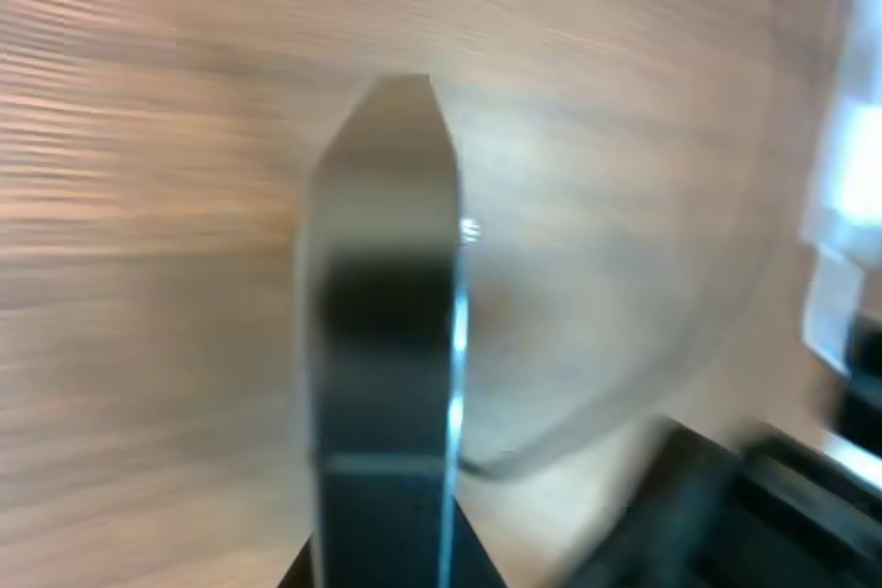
Question: How far above or below the gripper's pointing line is the phone at pixel [386, 317] in the wrist camera image? In centimeters, please. Answer in a sentence.
Answer: To bring the jaws onto the phone at pixel [386, 317] vertically in the wrist view, the gripper should travel 5.0 cm up.

Question: What's the camera's distance to the phone at pixel [386, 317]? In centimeters, please. Answer in a sentence.
Answer: The phone at pixel [386, 317] has a depth from the camera of 5.0 cm.

